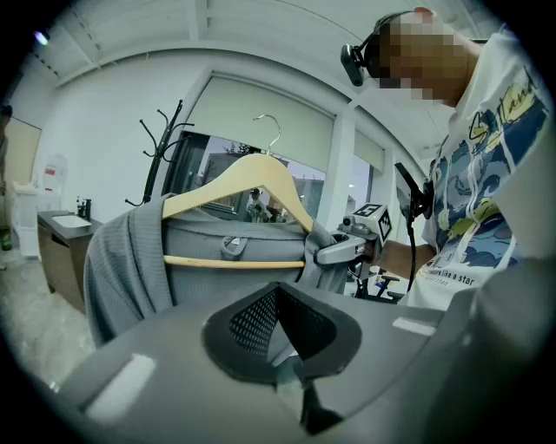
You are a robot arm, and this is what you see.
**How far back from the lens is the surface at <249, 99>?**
The scene depth at the surface at <249, 99> is 101.0 cm.

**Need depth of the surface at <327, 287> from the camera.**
In this image, the depth of the surface at <327, 287> is roughly 24.0 cm.

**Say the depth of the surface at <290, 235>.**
The distance from the camera to the surface at <290, 235> is 21.4 cm.

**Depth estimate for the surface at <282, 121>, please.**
The estimated depth of the surface at <282, 121> from the camera is 111.8 cm.

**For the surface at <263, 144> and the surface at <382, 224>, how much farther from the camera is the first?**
The offset in depth of the surface at <263, 144> relative to the surface at <382, 224> is 87.7 cm.

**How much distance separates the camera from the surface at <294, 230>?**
The surface at <294, 230> appears at a camera distance of 21.9 cm.

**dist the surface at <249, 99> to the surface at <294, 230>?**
The distance from the surface at <249, 99> to the surface at <294, 230> is 148.6 cm.

